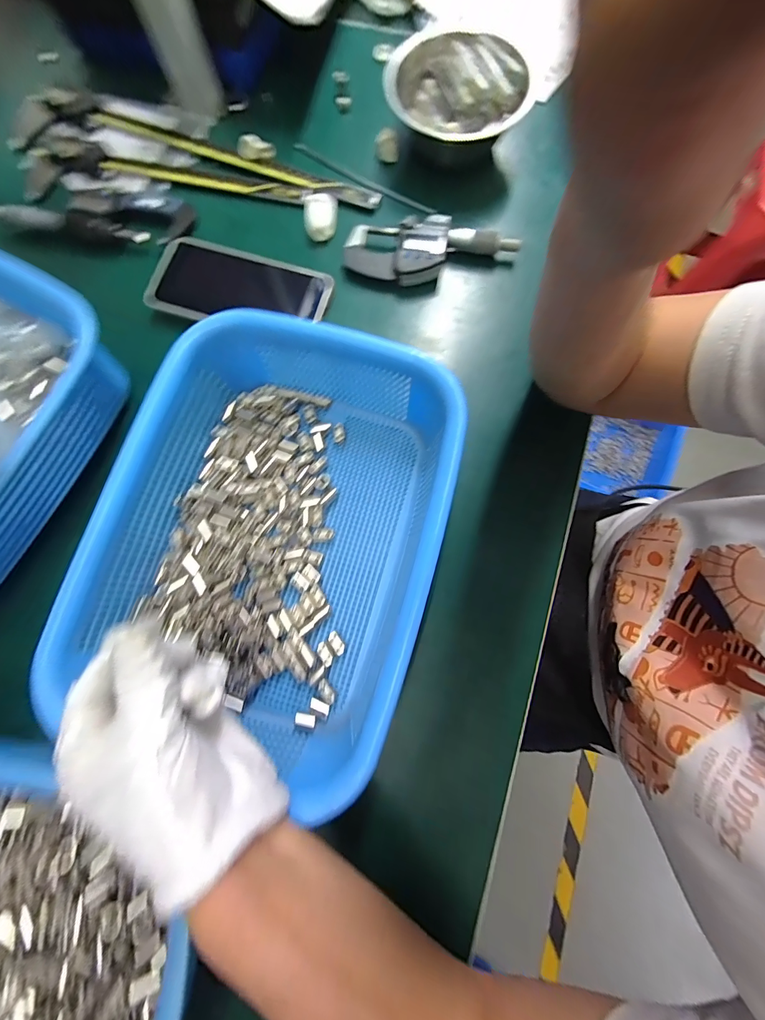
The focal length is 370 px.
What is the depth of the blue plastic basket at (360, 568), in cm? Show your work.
Edges: (449, 370), (293, 817)
Physical size ≈ 32.8 cm
Size in the image = √((449 − 293)² + (817 − 370)²) = 473 px
Depth = focal length × physical size ÷ size in the image = 370 × 32.8 ÷ 473 = 25.7 cm
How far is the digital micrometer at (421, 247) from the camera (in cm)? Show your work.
Edges: (343, 265), (520, 240)
Physical size ≈ 15.7 cm
Size in the image = √((520 − 343)² + (265 − 240)²) = 179 px
Depth = focal length × physical size ÷ size in the image = 370 × 15.7 ÷ 179 = 32.5 cm
